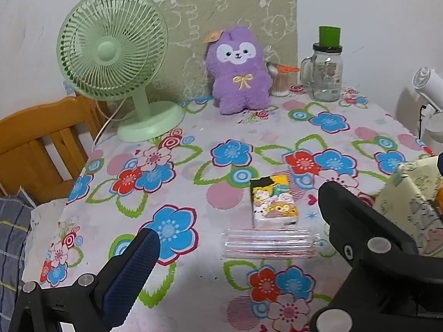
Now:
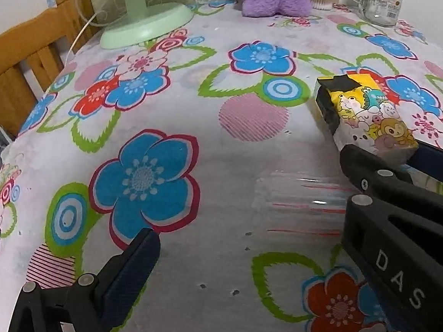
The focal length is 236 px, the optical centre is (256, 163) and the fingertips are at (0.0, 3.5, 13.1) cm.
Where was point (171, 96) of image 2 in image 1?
[178, 184]
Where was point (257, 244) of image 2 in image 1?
[226, 257]
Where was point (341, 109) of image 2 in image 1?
[254, 197]
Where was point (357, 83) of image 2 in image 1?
[272, 182]
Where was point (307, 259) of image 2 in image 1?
[250, 263]
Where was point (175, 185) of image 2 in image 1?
[185, 233]
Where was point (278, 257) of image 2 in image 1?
[236, 262]
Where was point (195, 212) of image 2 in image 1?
[196, 245]
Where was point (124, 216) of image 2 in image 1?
[160, 249]
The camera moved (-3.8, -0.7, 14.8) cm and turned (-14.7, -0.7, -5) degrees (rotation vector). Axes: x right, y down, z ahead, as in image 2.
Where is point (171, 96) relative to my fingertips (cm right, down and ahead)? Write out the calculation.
Same point in image 1: (178, 184)
Lens distortion: too large to triangulate
Estimated depth ~ 19.7 cm
Right of the camera ~ -7.6 cm
Down from the camera ~ -6.0 cm
From the fingertips = (right, down, depth) - fingertips = (-7.6, -6.0, 19.7) - (0.0, 3.5, 13.1) = (-7.6, -9.5, 6.6) cm
Is that point where the fingertips would close? no
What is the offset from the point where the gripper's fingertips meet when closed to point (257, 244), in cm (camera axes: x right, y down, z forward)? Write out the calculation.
Same point in image 1: (226, 257)
Lens distortion: too large to triangulate
Estimated depth ~ 12.0 cm
Right of the camera ~ 0.1 cm
Down from the camera ~ 4.3 cm
From the fingertips = (right, down, depth) - fingertips = (0.1, 4.3, 12.0) - (0.0, 3.5, 13.1) = (0.1, 0.8, -1.1) cm
Is that point where the fingertips would close? yes
